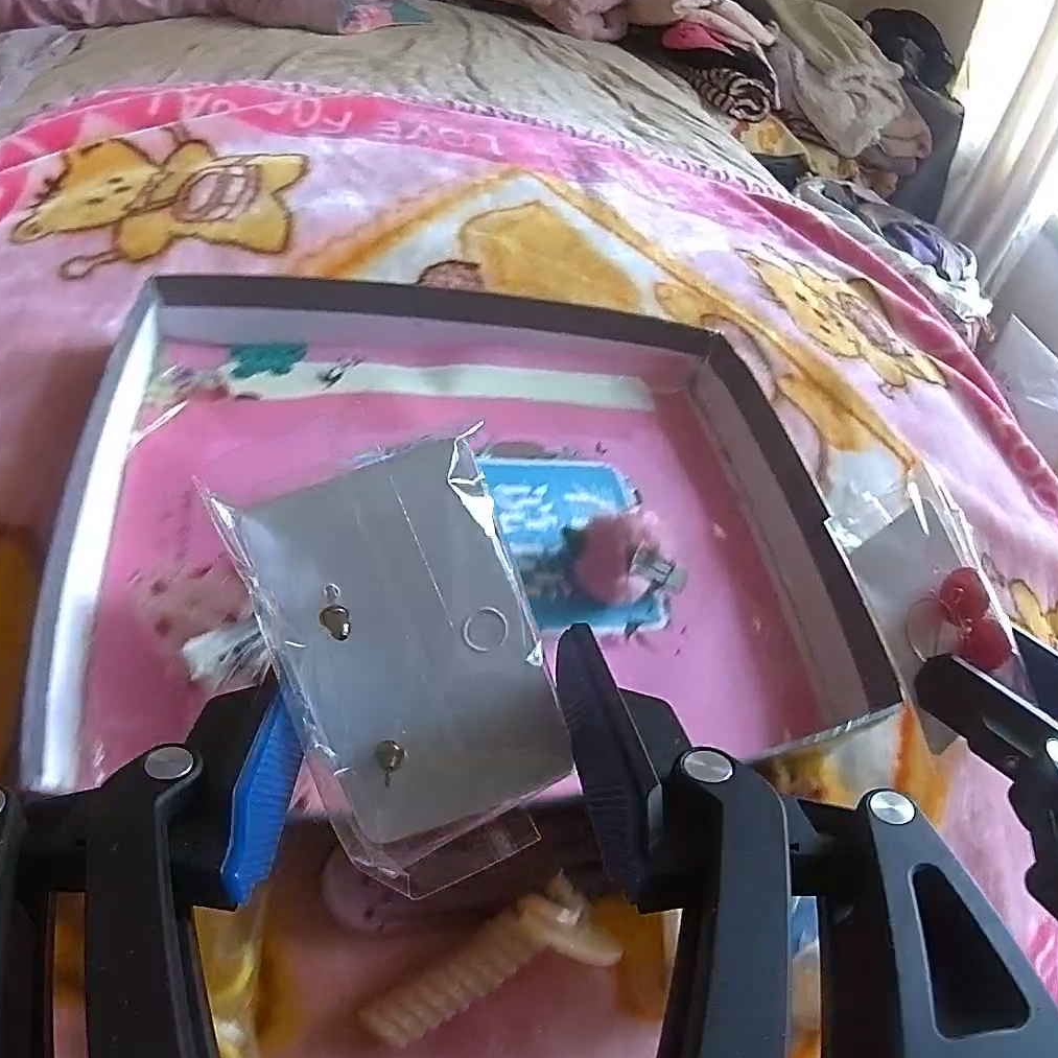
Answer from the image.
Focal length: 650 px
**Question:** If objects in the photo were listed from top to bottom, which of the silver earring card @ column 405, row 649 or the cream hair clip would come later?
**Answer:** the cream hair clip

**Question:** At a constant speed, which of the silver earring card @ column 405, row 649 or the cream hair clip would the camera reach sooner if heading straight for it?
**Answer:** the silver earring card

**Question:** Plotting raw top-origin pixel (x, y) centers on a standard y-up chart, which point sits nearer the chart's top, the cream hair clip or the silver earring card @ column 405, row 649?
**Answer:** the cream hair clip

